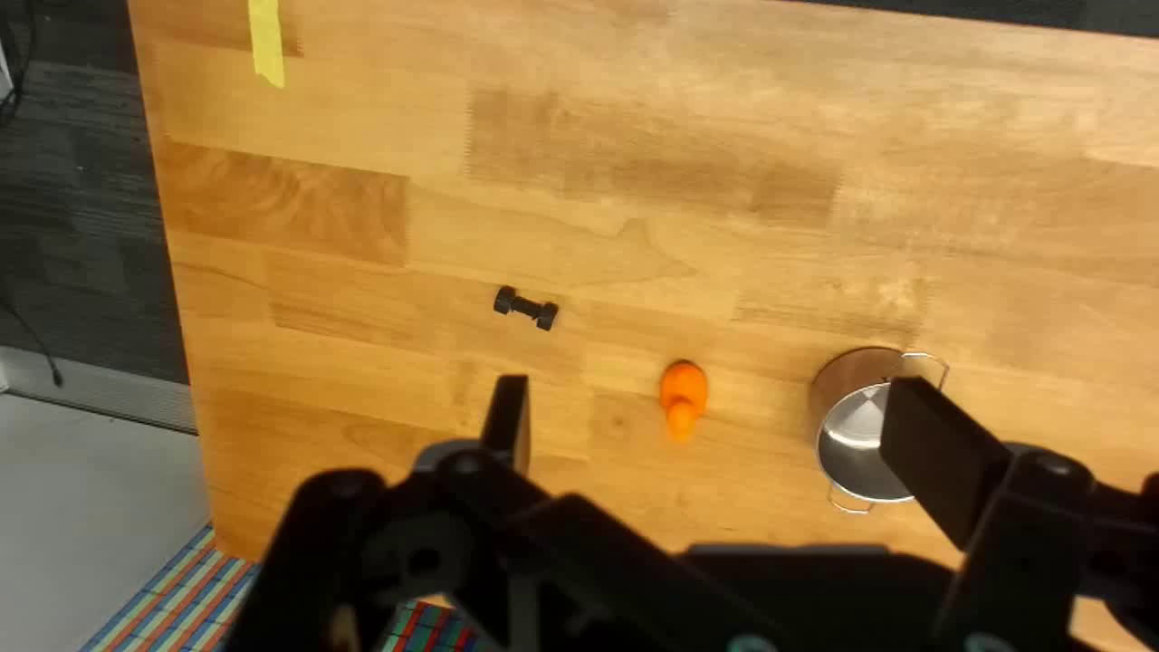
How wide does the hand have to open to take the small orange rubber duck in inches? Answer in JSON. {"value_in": 1.4}
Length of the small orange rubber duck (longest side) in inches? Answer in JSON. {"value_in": 2.5}
